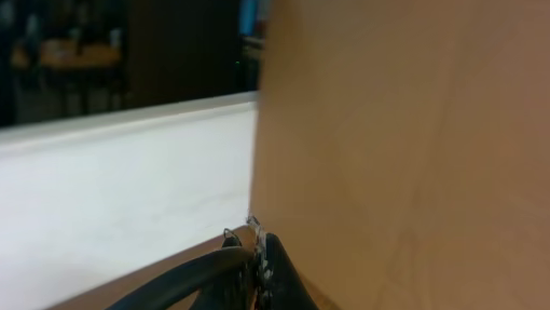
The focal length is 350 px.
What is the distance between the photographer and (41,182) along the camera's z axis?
57.3 centimetres

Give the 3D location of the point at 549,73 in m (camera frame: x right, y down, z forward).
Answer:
(0.322, -0.096, 0.435)

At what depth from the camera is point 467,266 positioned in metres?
0.565

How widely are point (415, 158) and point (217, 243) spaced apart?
558mm

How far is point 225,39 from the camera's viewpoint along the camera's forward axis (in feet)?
2.731

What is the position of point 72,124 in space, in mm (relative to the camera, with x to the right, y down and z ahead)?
(-361, -54, 592)

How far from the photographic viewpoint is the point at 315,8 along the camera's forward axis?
646 mm

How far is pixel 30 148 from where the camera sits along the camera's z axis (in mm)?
540

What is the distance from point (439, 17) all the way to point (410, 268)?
413 millimetres

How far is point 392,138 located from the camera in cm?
60.1

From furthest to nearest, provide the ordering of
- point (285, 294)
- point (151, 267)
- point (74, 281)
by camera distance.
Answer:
point (151, 267), point (74, 281), point (285, 294)

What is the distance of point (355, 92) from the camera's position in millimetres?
629

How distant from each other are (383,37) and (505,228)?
0.328 m

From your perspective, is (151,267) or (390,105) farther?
(151,267)

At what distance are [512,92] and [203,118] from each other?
0.538 m

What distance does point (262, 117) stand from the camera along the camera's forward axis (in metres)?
0.824

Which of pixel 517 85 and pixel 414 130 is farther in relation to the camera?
pixel 414 130
